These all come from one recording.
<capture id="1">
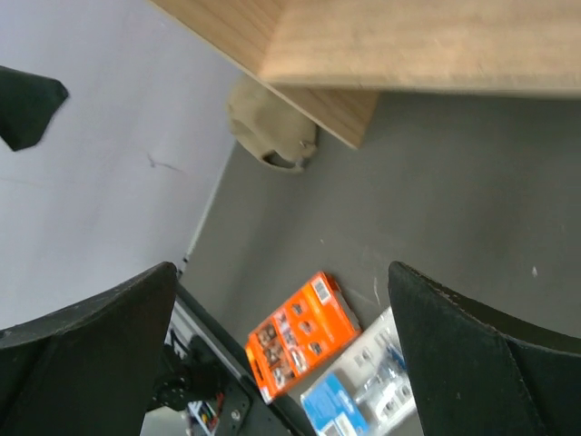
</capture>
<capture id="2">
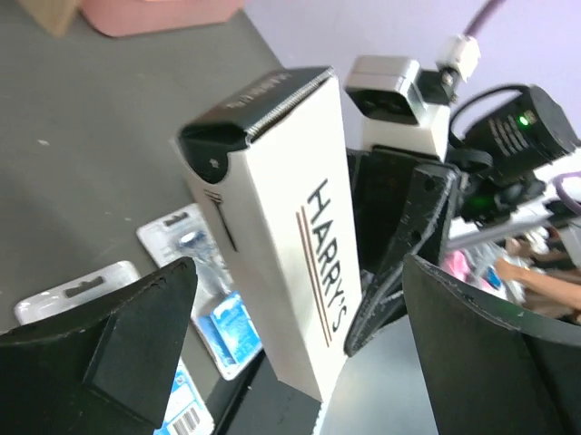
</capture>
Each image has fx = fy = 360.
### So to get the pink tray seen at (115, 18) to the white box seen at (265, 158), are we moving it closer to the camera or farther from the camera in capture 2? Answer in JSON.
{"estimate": "closer"}

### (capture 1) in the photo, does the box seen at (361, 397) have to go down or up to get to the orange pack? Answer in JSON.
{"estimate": "up"}

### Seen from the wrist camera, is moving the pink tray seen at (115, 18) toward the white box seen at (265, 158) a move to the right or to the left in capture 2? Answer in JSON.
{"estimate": "right"}

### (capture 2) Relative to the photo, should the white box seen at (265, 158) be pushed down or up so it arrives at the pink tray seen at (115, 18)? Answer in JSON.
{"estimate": "up"}

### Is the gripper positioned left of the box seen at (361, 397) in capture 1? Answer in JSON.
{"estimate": true}

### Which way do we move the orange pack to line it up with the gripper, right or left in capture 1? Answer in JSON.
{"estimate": "left"}

